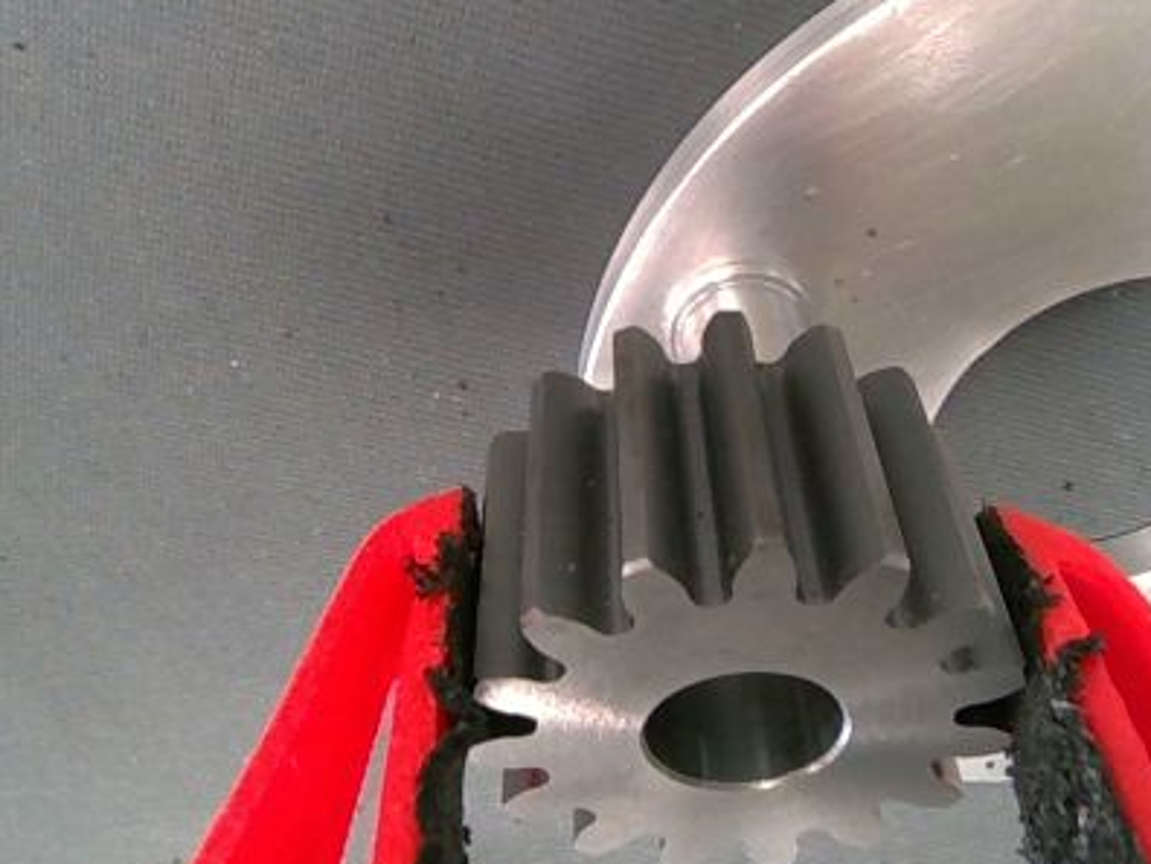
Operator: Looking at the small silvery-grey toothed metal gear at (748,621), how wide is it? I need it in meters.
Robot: 0.036 metres.
